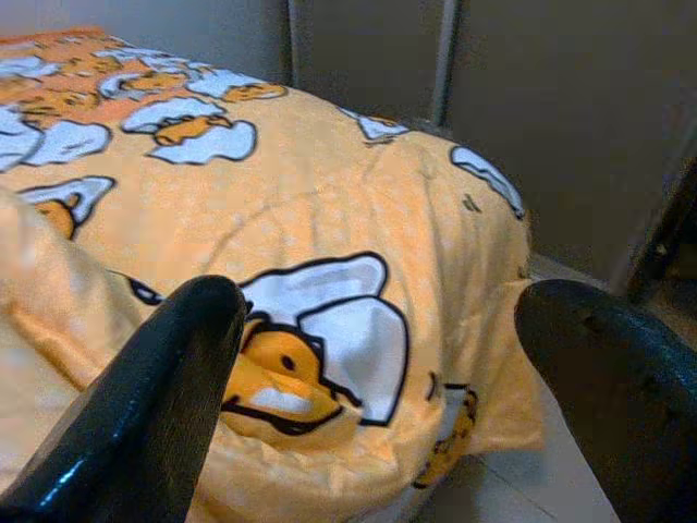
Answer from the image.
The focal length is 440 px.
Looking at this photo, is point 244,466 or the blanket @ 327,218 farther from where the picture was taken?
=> blanket @ 327,218
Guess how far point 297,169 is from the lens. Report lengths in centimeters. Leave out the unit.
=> 45.7
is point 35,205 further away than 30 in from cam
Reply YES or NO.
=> NO.
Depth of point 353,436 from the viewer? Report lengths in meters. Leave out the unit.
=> 0.302
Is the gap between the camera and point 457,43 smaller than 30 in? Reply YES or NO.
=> NO.
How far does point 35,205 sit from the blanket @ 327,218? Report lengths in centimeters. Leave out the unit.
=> 26.5
